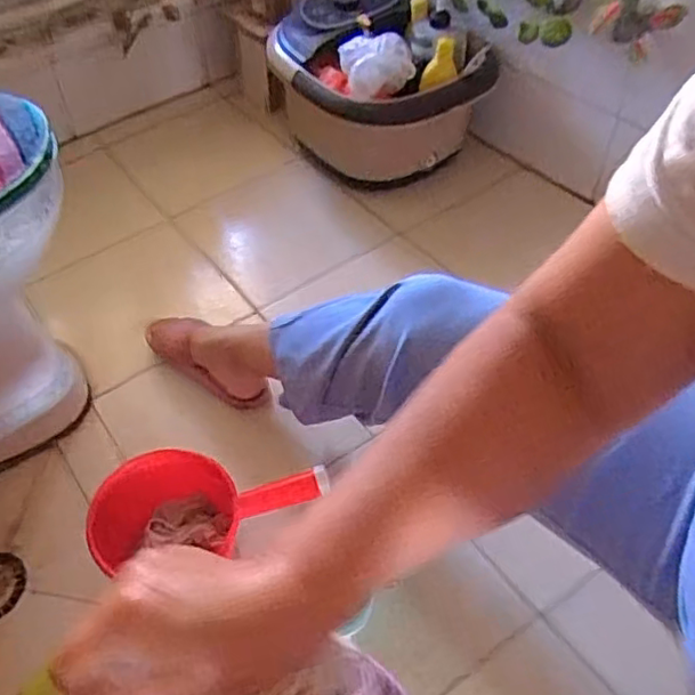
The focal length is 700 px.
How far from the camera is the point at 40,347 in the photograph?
2.808 ft

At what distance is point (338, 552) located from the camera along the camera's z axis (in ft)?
1.04

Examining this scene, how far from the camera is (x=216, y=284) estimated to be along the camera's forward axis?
1.15m

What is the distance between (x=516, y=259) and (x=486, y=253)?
2.15 inches

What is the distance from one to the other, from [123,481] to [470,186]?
0.79 meters

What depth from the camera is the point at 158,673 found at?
10.38 inches

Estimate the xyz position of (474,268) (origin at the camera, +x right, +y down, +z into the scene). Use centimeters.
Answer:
(21.8, -13.9, 126.7)

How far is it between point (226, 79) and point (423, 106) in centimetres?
58.1

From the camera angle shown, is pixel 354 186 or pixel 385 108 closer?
pixel 385 108

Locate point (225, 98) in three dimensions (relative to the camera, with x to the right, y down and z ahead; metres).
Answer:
(-0.274, -0.549, 1.524)

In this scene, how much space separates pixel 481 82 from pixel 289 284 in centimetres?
44.9

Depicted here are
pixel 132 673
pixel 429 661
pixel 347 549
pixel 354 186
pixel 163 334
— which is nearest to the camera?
pixel 132 673

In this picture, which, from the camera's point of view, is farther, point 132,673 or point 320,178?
point 320,178

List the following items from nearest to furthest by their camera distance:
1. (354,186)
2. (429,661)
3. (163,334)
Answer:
(429,661), (163,334), (354,186)

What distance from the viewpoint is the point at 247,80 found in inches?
58.88

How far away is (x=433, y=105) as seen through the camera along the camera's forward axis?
3.746 feet

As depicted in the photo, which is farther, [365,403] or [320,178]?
[320,178]

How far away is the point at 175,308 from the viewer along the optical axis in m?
1.19

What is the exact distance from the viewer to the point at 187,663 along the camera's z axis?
269mm

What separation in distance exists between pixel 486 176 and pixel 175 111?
0.69 metres

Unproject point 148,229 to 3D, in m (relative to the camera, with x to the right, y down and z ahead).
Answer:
(-0.364, -0.214, 1.238)

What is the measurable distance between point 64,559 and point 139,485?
139 mm

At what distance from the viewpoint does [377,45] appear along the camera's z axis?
109.8 cm
